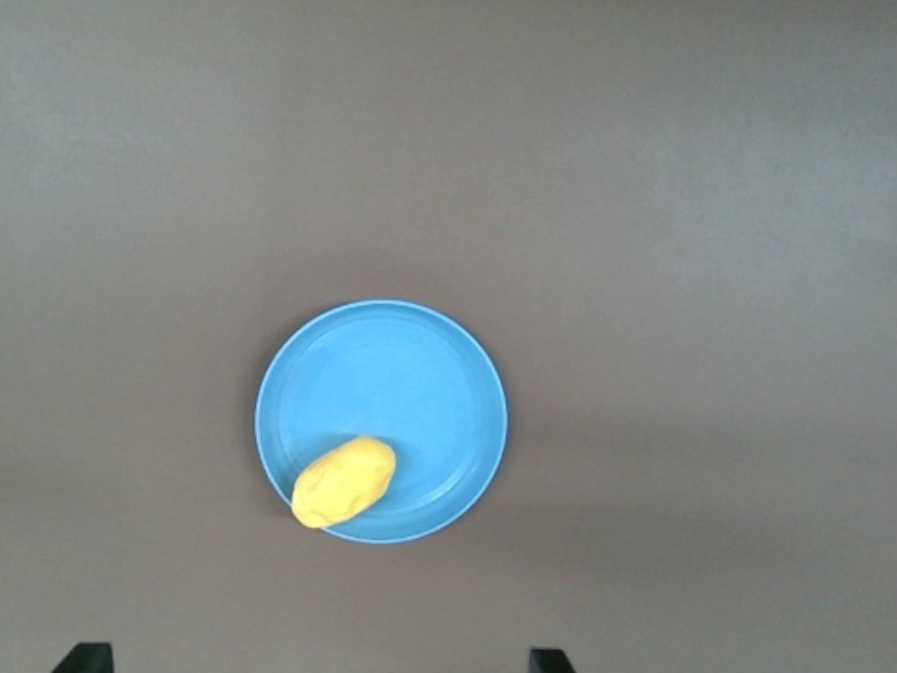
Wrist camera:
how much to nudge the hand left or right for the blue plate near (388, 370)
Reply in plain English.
1.0in to the right to line up with the blue plate.

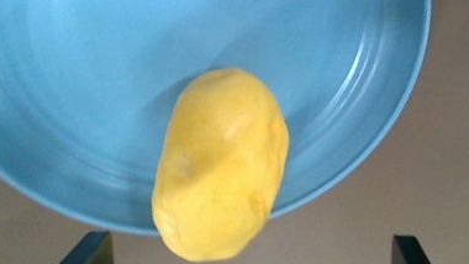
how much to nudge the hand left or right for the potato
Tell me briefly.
0.5in to the left to line up with the potato.

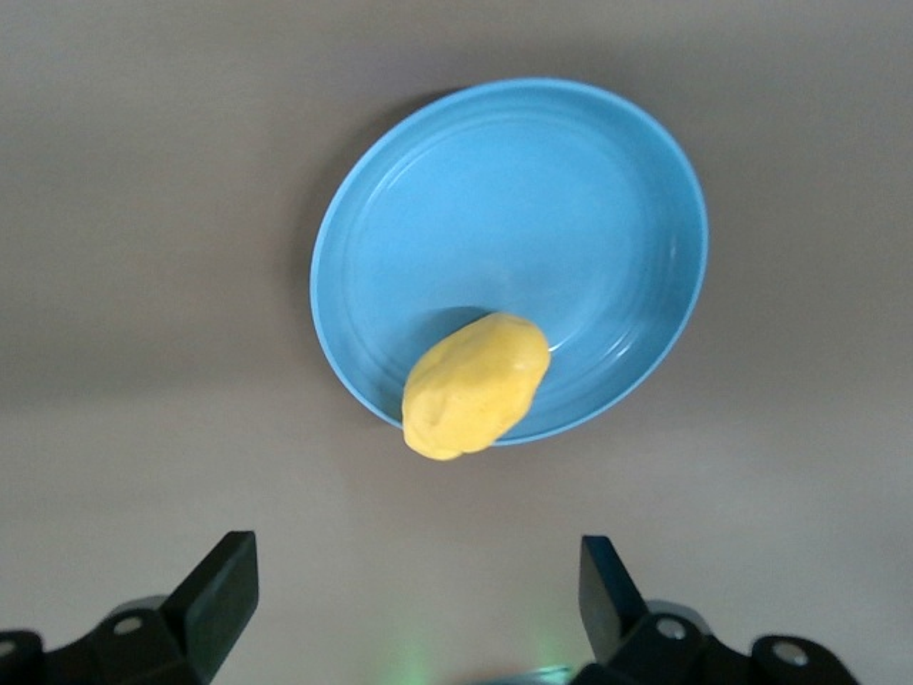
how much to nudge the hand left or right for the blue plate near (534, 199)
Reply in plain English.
1.9in to the right to line up with the blue plate.

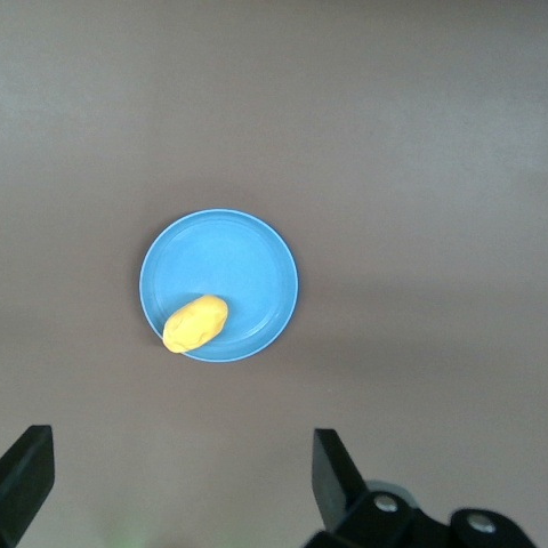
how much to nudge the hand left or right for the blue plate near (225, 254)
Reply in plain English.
1.0in to the right to line up with the blue plate.

